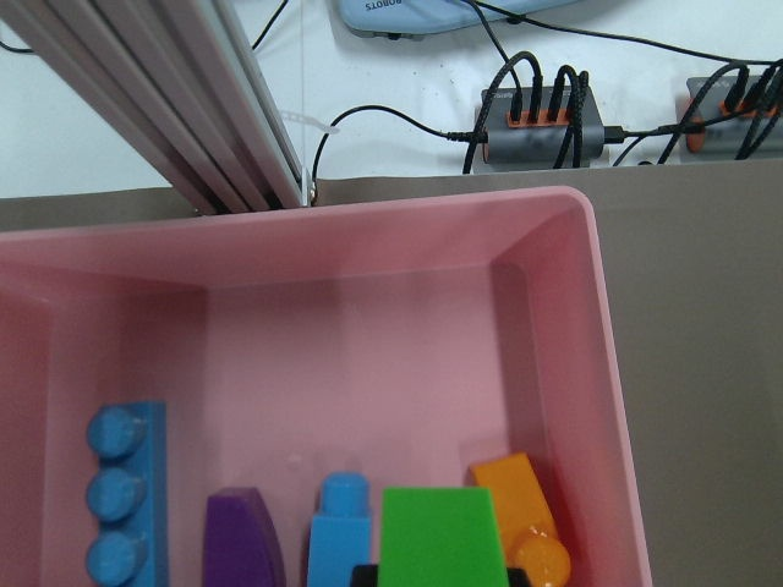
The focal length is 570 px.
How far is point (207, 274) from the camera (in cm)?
33.3
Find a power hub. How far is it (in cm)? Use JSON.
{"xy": [549, 126], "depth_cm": 45.7}
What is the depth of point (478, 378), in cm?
34.4
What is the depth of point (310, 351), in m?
0.349
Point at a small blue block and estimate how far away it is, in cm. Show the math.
Location: (344, 527)
Edge pixels: (310, 528), (370, 531)
Span in the image = sqrt((370 - 310)^2 + (531 - 528)^2) = 60 px
Real span ≈ 3.2 cm
Distance = focal length * real span / span in the image = 570 * 3.2 / 60 = 30.4 cm
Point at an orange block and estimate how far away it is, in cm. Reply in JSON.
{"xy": [520, 506], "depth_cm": 29.5}
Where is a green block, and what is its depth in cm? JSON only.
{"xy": [441, 532], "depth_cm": 15.0}
